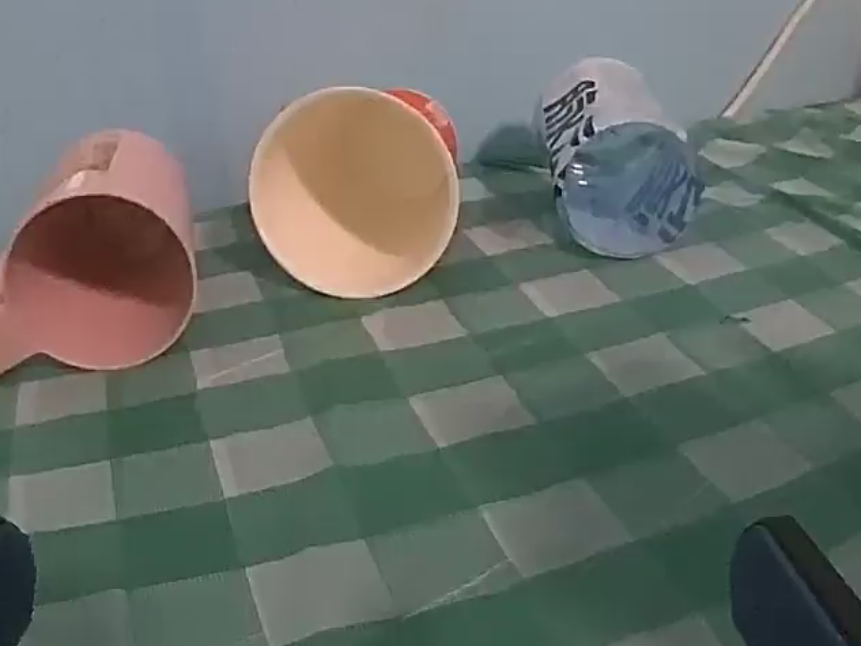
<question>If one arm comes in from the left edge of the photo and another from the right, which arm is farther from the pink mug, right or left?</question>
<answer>right</answer>
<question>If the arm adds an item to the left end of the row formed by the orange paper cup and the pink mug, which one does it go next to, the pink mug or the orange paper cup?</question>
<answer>the pink mug</answer>
